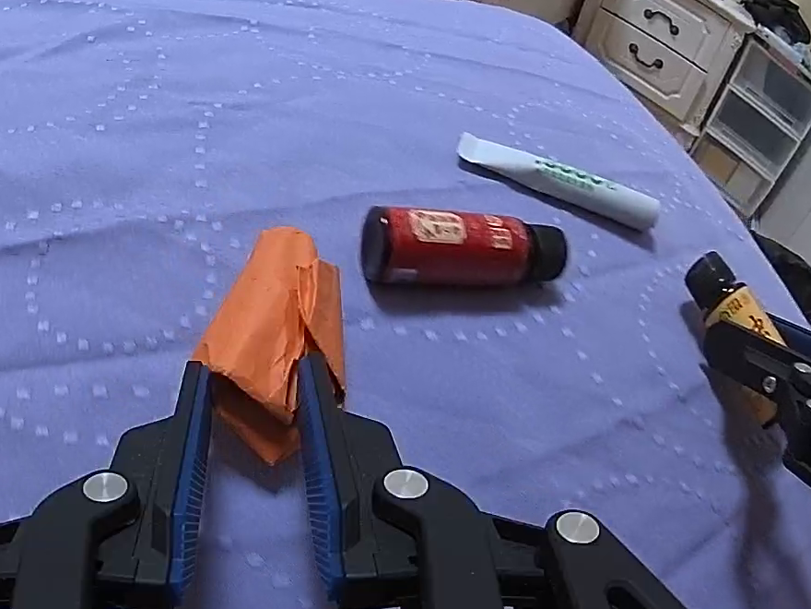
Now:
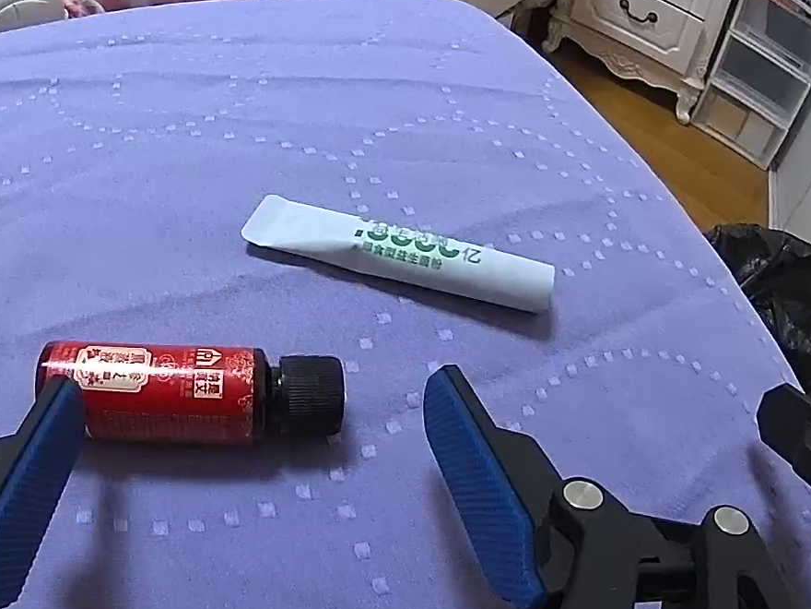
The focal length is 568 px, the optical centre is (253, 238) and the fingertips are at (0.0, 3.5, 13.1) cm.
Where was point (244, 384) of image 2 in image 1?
[522, 240]
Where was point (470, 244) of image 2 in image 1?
[606, 179]
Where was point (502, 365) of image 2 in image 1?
[631, 260]
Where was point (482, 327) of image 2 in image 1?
[612, 235]
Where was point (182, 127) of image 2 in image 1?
[380, 76]
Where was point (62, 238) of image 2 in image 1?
[317, 138]
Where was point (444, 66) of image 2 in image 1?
[551, 68]
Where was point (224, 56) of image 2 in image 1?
[390, 31]
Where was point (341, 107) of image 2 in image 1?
[490, 83]
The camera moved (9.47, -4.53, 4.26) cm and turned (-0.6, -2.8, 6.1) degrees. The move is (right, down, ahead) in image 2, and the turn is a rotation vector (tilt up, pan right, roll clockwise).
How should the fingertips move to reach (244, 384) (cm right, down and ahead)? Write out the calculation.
Same point in image 1: (522, 240)
Lens distortion: too large to triangulate
Estimated depth ≈ 12.1 cm
Right of the camera = (x - centre x) · depth / focal length = (244 - 253) · 12.1 / 568 = -0.2 cm
Down from the camera = (y - centre y) · depth / focal length = (384 - 238) · 12.1 / 568 = 3.1 cm
Offset = (right, down, depth) - fingertips = (-0.2, 3.1, 12.1) - (0.0, 3.5, 13.1) = (-0.2, -0.4, -1.0) cm
Would closing now pinch that exact spot? yes
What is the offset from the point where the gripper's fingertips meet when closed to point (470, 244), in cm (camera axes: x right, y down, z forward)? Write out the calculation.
Same point in image 1: (606, 179)
Lens distortion: too large to triangulate
Estimated depth ≈ 15.7 cm
Right of the camera ≈ 6.3 cm
Down from the camera ≈ 0.2 cm
Offset = (right, down, depth) - fingertips = (6.3, 0.2, 15.7) - (0.0, 3.5, 13.1) = (6.3, -3.3, 2.6) cm
Would closing now pinch that exact spot? no
